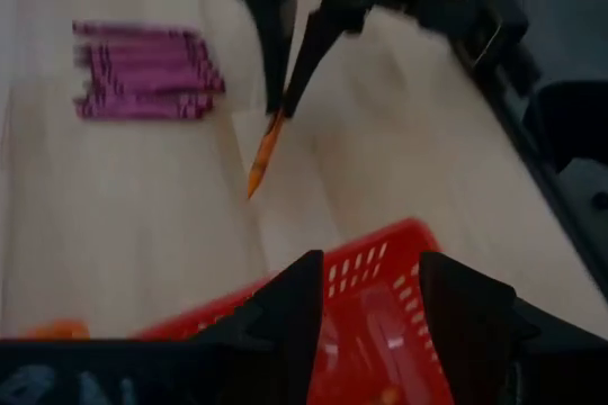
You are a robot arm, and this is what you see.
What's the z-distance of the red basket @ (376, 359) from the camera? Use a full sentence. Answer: Along the camera's viewing axis, the red basket is 201 mm out.
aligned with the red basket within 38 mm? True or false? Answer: false
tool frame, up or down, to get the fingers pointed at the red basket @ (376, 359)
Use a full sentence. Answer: To aim directly at the red basket @ (376, 359), the end effector must shift, in its own frame, down.
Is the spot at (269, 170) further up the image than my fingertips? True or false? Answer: True.
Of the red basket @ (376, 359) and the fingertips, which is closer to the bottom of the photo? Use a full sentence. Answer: The red basket @ (376, 359) is closer to the bottom edge than the fingertips.
